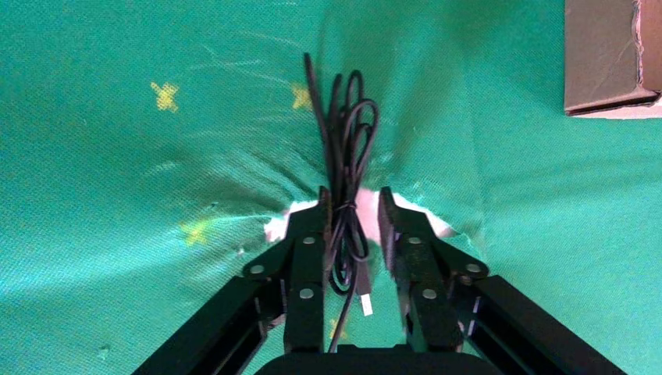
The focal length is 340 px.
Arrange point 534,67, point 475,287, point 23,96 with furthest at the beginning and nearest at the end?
point 534,67
point 23,96
point 475,287

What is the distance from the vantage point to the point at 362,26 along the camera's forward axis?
18.0 cm

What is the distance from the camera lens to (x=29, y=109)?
15.4cm

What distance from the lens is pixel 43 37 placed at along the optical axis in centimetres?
15.4

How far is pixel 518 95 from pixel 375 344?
166mm

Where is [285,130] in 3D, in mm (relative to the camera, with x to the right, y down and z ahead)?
(-25, -32, 176)

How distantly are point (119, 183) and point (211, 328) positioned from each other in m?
0.118

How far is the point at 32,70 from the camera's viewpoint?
0.153 metres

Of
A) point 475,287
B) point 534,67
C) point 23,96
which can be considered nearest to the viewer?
point 475,287

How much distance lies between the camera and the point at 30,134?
0.155 m

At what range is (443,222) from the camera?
193 millimetres

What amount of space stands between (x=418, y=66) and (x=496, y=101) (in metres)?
0.052

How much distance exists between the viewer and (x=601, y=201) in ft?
0.699

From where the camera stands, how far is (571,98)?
0.652 feet

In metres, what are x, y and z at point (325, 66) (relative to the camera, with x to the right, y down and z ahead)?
(-0.004, -0.065, 0.177)

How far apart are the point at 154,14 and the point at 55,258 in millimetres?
125

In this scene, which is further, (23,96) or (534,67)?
(534,67)

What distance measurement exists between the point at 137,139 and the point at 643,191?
0.302m

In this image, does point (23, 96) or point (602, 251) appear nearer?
point (23, 96)

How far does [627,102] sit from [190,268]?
233 mm

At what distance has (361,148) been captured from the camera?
0.588 ft

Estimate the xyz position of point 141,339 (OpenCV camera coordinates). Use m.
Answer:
(-0.095, 0.073, 0.167)

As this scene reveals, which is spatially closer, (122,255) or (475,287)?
(475,287)
